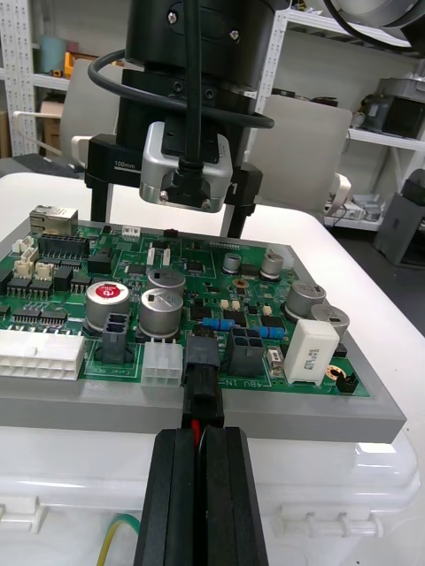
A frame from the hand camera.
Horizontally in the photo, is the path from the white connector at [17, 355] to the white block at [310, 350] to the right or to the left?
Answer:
right
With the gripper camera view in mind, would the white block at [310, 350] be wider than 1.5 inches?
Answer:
No
